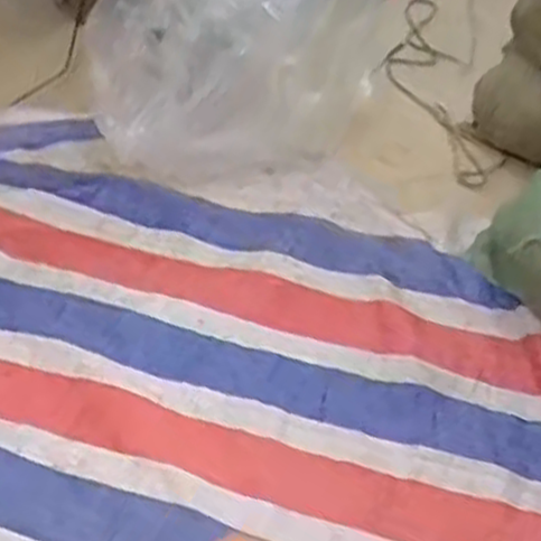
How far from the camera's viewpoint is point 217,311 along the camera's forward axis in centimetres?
110.1

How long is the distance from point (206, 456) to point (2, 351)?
0.276 m

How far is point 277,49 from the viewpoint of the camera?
1.225m

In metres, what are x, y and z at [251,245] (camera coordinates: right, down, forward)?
(-0.025, -0.033, 1.169)

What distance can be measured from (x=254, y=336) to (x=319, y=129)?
1.248 feet

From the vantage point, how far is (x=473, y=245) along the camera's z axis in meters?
1.171

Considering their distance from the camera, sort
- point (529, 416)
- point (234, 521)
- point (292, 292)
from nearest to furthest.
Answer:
1. point (234, 521)
2. point (529, 416)
3. point (292, 292)

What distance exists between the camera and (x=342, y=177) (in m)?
1.288

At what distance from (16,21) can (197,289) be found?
0.896m

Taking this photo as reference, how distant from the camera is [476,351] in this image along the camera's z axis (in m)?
1.061

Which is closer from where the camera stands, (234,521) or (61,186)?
(234,521)

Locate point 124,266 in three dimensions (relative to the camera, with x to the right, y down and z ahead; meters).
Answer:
(-0.190, -0.006, 1.163)

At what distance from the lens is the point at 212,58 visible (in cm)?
115.3

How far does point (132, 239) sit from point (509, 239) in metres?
0.490

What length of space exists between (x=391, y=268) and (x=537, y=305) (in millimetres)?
200

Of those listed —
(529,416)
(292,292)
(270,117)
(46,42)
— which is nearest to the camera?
(529,416)

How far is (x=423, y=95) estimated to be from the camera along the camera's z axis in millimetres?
1419

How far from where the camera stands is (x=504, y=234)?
3.531ft

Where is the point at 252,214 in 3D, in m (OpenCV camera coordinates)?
(-0.025, -0.078, 1.227)

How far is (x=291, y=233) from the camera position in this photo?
116.7cm

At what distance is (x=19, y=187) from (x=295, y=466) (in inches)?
22.10

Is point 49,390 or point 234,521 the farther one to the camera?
point 49,390

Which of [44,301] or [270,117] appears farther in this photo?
[270,117]
